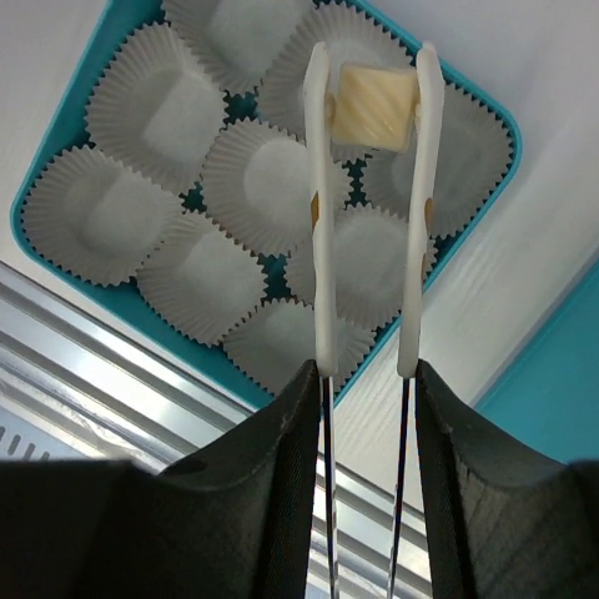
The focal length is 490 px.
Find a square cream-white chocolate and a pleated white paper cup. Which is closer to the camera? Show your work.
Square cream-white chocolate: pixel (377, 99), depth ≈ 13.5 cm
Pleated white paper cup: pixel (155, 109), depth ≈ 26.1 cm
Depths: 13.5 < 26.1
Answer: square cream-white chocolate
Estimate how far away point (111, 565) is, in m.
0.032
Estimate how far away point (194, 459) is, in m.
0.078
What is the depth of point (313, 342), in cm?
26.7
